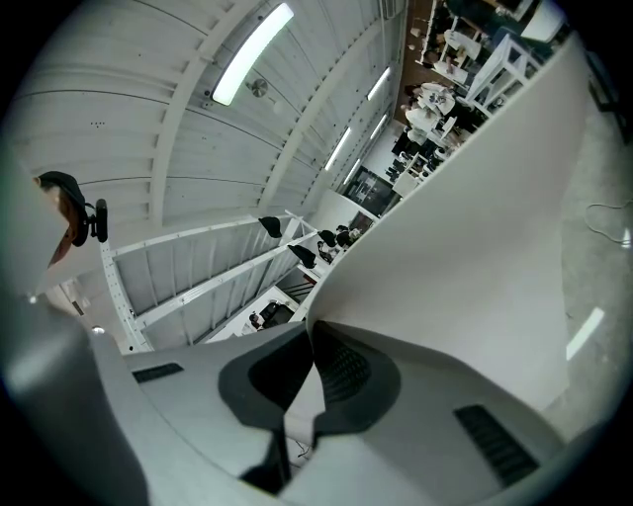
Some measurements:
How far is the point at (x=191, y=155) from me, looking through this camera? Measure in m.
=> 1.048 meters
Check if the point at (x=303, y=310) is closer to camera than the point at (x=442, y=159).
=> Yes
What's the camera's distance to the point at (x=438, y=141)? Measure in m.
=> 1.964 meters
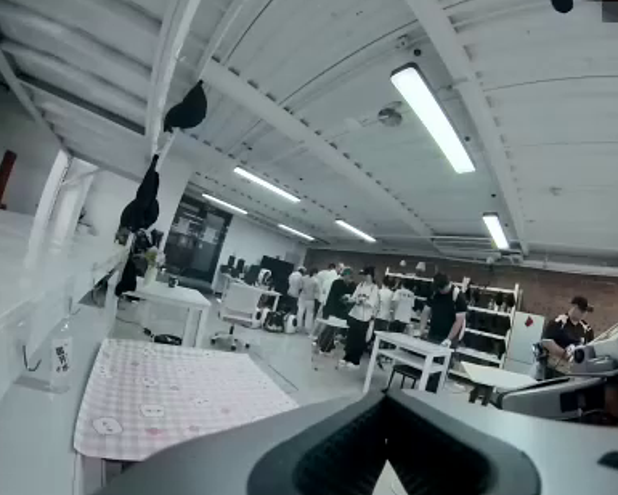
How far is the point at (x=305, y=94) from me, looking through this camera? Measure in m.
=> 2.342 meters
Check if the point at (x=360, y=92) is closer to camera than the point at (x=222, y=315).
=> Yes
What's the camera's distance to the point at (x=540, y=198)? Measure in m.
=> 2.081 meters
